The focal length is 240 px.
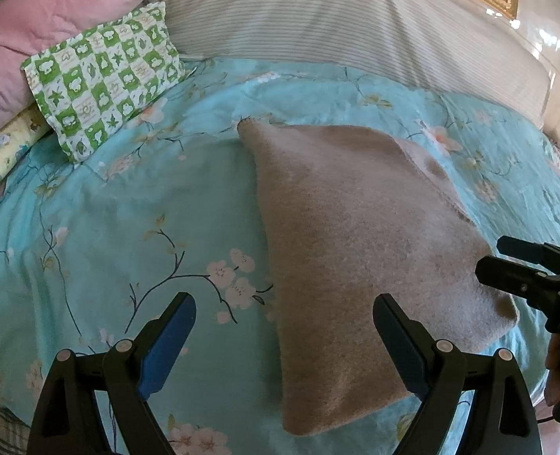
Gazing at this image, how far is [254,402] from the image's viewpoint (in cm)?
15.0

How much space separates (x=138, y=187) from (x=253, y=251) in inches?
7.07

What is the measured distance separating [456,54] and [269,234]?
30.14 inches

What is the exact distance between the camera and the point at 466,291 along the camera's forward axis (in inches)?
6.45

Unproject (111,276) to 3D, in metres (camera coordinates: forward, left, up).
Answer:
(0.200, 0.171, -0.049)

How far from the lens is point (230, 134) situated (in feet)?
1.126

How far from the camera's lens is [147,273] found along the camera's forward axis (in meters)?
0.208

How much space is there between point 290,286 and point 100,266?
0.203m

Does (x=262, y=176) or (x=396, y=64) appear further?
(x=396, y=64)

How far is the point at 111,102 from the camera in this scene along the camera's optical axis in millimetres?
308

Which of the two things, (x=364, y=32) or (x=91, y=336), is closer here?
(x=91, y=336)

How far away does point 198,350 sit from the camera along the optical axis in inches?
6.83

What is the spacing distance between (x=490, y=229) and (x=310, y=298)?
0.328m

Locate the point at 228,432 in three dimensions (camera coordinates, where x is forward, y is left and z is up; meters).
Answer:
(0.134, 0.040, -0.157)

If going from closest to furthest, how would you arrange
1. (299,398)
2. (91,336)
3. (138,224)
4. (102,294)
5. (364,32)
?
(299,398) → (91,336) → (102,294) → (138,224) → (364,32)

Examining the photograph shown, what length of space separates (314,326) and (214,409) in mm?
107

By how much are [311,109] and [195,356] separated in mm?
407

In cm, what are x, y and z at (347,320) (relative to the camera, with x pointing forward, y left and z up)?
(14.5, -4.4, -6.1)

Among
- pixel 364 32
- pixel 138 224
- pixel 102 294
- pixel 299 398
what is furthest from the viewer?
pixel 364 32

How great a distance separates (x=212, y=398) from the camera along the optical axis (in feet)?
0.491

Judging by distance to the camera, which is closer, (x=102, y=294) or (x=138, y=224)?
(x=102, y=294)

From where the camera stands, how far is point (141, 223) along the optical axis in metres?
0.241

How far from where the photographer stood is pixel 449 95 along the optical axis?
0.499 metres
